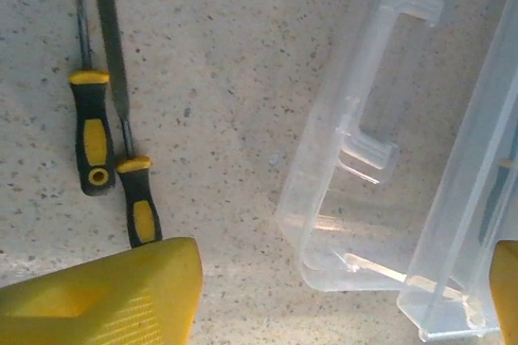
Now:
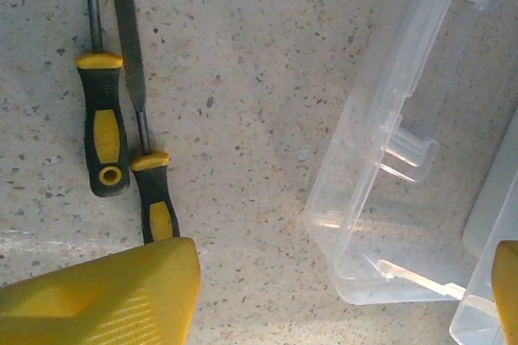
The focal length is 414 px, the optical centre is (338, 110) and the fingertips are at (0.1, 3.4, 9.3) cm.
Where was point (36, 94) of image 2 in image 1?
[33, 107]
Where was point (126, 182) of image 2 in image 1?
[112, 183]
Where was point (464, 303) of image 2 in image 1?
[410, 282]
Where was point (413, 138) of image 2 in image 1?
[376, 143]
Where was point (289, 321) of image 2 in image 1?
[267, 316]
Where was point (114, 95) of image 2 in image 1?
[102, 106]
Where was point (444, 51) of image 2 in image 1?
[400, 63]
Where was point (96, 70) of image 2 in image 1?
[86, 85]
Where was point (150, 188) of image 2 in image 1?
[134, 189]
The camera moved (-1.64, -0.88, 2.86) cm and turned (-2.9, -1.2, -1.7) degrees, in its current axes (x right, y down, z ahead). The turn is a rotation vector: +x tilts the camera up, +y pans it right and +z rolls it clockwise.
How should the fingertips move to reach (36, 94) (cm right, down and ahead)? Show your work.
Same point in image 1: (33, 107)
Lens distortion: small
Without the rotation = (33, 107) rotated by (2.9, 1.2, 1.7) degrees = (46, 77)
Shift in y = 77 - 94 = -17 px
Pixels from centre = 77 - 110 = -33 px
Depth = (focal length · move down - pixels from centre · move ahead) / shift = (414 · (-0.88) - (-33) · 2.86) / (-17) = (-364.32 - (-94.38)) / (-17) = -269.94 / (-17) = 15.9 cm
Right of the camera ≈ -11.8 cm
Down from the camera ≈ -0.6 cm
From the fingertips = (right, down, depth) - fingertips = (-11.8, -0.6, 15.9) - (0.1, 3.4, 9.3) = (-11.9, -4.0, 6.6) cm
If I closed now, would that point be between the fingertips? no
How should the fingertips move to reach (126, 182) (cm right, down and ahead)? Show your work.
Same point in image 1: (112, 183)
Lens distortion: small
Without the rotation = (112, 183) rotated by (2.9, 1.2, 1.7) degrees = (123, 154)
Shift in y = 154 - 182 = -28 px
Pixels from centre = 154 - 110 = 44 px
Depth = (focal length · move down - pixels from centre · move ahead) / shift = (414 · (-0.88) - 44 · 2.86) / (-28) = (-364.32 - 125.84) / (-28) = -490.16 / (-28) = 17.5 cm
Right of the camera = (x - centre x) · depth / focal length = (126 - 338) · 17.5 / 414 = -9.0 cm
Down from the camera = (y - centre y) · depth / focal length = (182 - 110) · 17.5 / 414 = 3.0 cm
From the fingertips = (right, down, depth) - fingertips = (-9.0, 3.0, 17.5) - (0.1, 3.4, 9.3) = (-9.1, -0.4, 8.2) cm
If I closed now, would that point be between the fingertips? no
